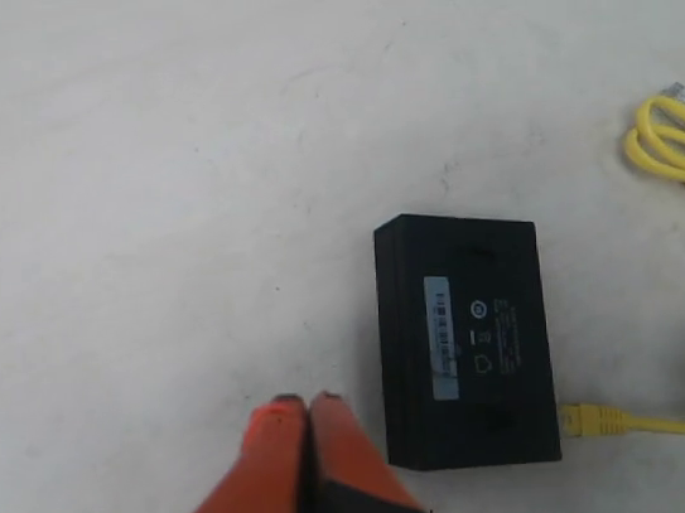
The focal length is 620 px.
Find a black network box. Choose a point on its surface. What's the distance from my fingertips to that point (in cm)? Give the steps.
Where the fingertips would meet: at (311, 440), depth ≈ 12.0 cm
Black network box: at (468, 381), depth ≈ 20.0 cm
Forward = object depth - fingertip depth = 20.0 - 12.0 = 8.0 cm
Right of the fingertips ≈ 5.2 cm
Down from the fingertips ≈ 0.2 cm
Distance = sqrt(forward^2 + right^2 + down^2) = sqrt(8.0^2 + 5.2^2 + 0.2^2) = 9.5 cm
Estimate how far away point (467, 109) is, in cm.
25.4
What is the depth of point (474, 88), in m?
0.26
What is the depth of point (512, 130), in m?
0.26
